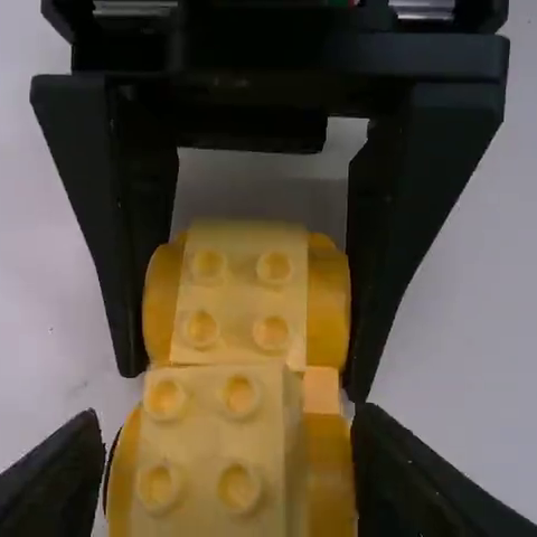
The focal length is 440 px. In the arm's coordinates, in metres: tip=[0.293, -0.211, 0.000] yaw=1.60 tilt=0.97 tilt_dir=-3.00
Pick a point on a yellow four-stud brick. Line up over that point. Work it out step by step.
Yellow four-stud brick: pixel (214, 425)
Going straight down, the gripper lands at: (227, 431)
Error right in the image ≈ -0.002 m
Error up in the image ≈ -0.001 m
Image right, in the arm's axes = (cos(yaw), sin(yaw)) = (cos(1.60), sin(1.60)) = (-0.029, 1.000)
Image up, in the arm's axes = (-sin(yaw), cos(yaw)) = (-1.000, -0.029)
Move = error right * image right + error up * image up = -0.002 * (-0.029, 1.000) + (-0.001) * (-1.000, -0.029) = (0.001, -0.002) m
Goal = tip + move = (0.293, -0.211) + (0.001, -0.002) = (0.294, -0.213) m
Length of the move = sqrt(0.001^2 + (-0.002)^2) = 0.002 m
Lined up to begin with (within 0.02 m)? 0.002 < 0.02, so yes
